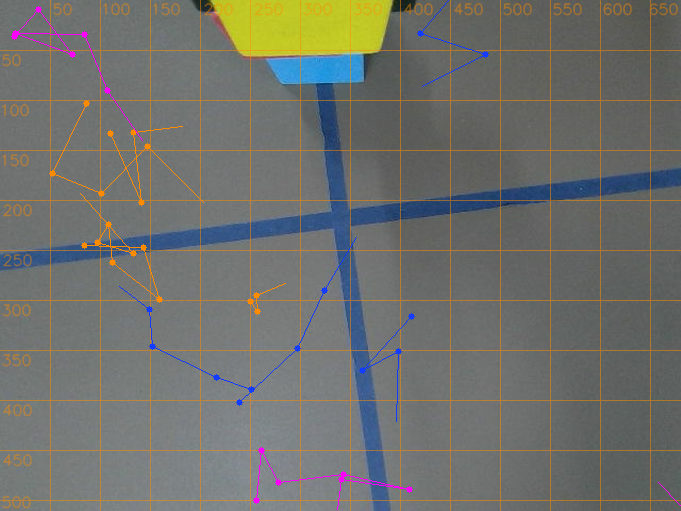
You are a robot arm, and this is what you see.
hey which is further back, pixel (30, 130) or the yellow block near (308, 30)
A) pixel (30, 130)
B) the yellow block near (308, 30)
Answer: A
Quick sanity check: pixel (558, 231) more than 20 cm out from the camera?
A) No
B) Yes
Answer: B
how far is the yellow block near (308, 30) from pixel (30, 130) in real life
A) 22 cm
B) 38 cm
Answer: A
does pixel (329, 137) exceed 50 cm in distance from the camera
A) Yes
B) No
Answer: B
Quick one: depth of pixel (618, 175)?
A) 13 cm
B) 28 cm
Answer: B
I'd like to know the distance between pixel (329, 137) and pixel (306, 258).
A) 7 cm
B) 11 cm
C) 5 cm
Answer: A
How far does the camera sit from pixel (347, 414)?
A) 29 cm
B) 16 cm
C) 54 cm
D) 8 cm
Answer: A
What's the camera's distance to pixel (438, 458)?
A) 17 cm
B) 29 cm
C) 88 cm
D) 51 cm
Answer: B
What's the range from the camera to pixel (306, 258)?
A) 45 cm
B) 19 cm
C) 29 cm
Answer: C
